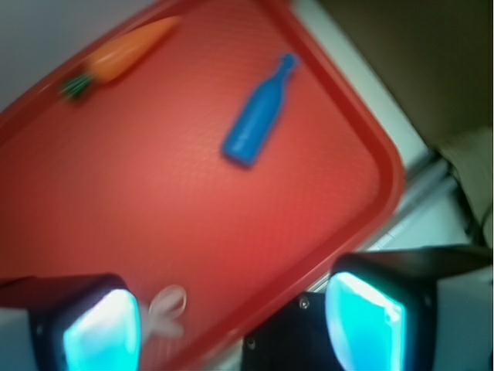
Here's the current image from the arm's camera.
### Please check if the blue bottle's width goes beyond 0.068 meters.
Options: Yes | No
No

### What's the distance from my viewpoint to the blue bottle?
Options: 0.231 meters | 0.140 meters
0.231 meters

